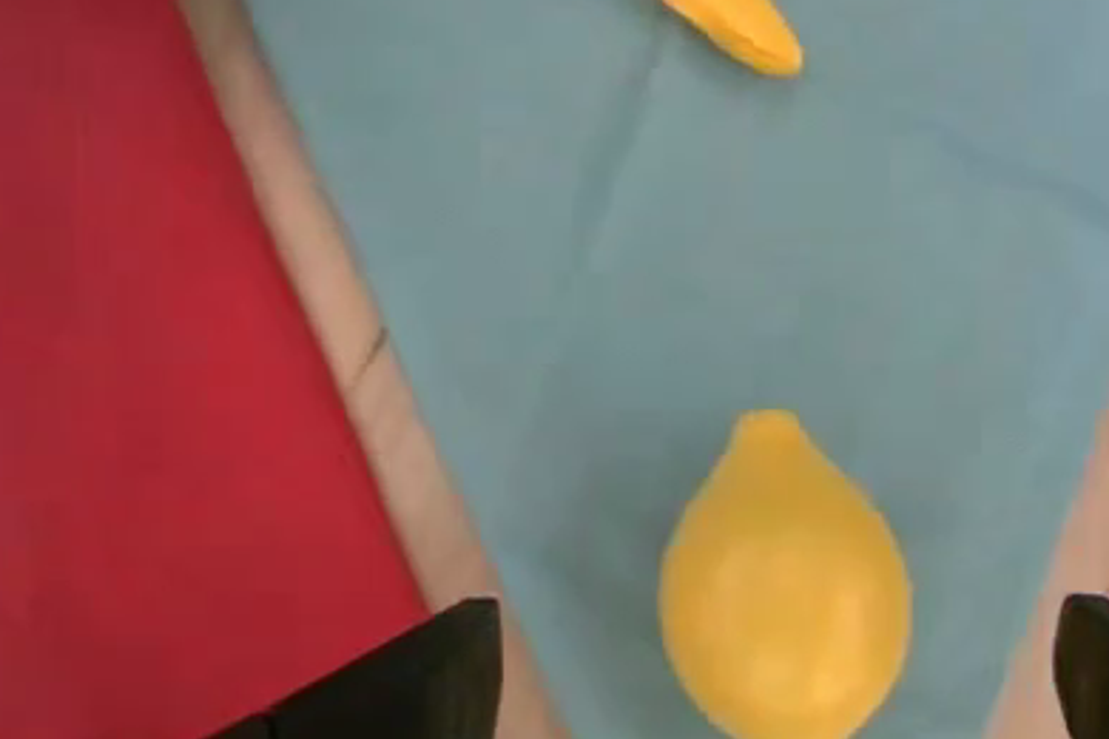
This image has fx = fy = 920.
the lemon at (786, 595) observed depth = 15 centimetres
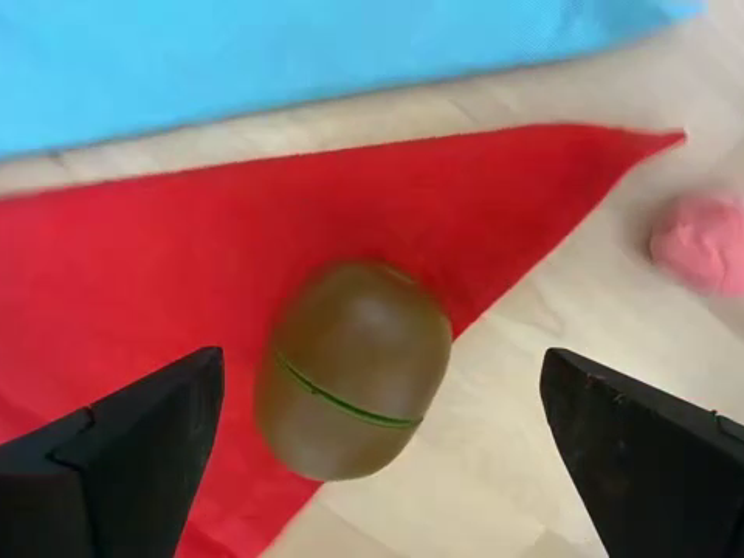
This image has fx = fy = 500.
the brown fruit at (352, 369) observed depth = 12 centimetres
